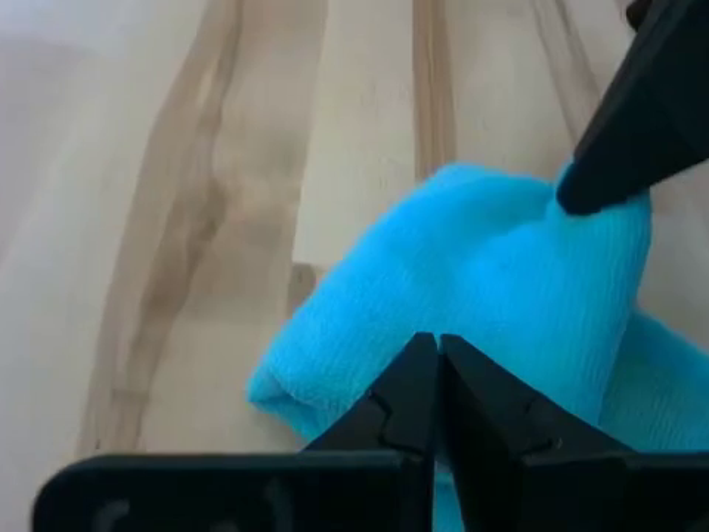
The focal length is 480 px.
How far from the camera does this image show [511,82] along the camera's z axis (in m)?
0.231

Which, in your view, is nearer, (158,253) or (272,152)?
(158,253)

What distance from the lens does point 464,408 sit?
0.078 metres

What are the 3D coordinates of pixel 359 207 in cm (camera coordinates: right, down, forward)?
(0.2, -2.2, 18.3)

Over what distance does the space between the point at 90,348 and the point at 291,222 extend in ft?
0.244

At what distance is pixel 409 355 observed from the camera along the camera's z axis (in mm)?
91

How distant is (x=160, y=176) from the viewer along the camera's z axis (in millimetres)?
180

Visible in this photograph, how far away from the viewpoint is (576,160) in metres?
0.134

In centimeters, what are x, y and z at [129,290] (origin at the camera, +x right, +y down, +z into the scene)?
(-7.1, 0.8, 15.7)

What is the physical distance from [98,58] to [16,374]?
0.438 ft

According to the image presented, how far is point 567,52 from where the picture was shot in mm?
249

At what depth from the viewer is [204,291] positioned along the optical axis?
0.524 ft

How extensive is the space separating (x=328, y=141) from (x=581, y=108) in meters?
0.128

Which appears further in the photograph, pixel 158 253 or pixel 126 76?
pixel 126 76

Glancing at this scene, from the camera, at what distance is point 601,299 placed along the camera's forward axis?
0.121 metres

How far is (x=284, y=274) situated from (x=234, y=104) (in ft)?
0.271

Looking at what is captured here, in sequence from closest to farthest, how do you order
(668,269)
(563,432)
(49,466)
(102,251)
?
(563,432)
(49,466)
(102,251)
(668,269)

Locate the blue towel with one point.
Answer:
(479,297)
